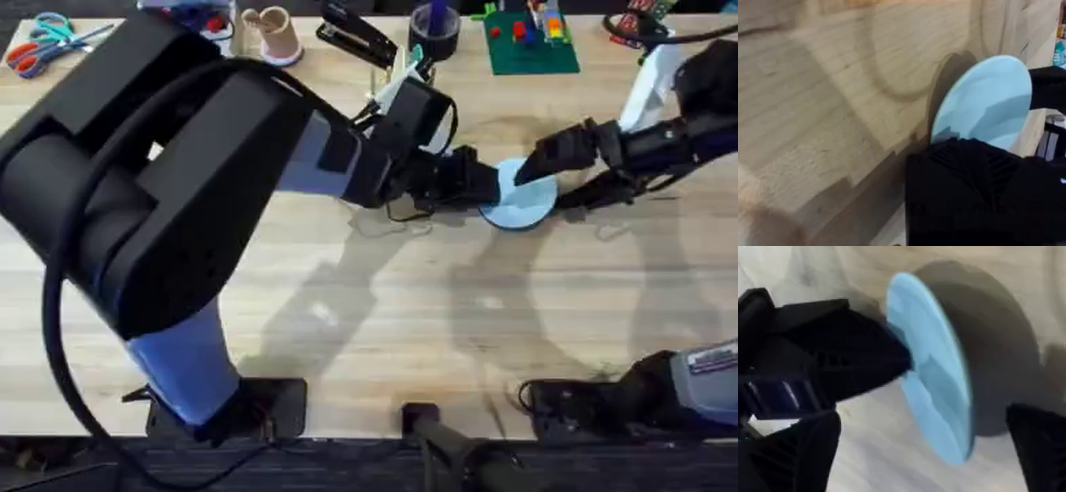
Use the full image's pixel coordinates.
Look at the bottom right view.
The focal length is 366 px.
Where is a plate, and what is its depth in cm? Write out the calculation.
Pixel: (935, 376)
Opposite edges: (908, 273), (955, 463)
Span in the image = sqrt((955 - 908)^2 + (463 - 273)^2) = 196 px
Real span ≈ 10.7 cm
Depth = focal length * real span / span in the image = 366 * 10.7 / 196 = 20.0 cm
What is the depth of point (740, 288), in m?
0.424
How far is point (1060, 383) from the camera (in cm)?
18.7
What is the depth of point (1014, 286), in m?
0.183
